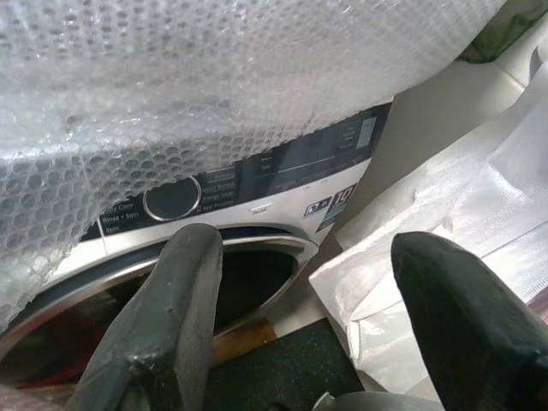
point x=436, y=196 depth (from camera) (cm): 40
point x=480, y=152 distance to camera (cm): 37
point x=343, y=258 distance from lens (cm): 51
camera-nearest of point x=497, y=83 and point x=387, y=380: point x=497, y=83
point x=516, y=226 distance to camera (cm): 38
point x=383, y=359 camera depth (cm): 52
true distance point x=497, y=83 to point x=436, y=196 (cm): 16
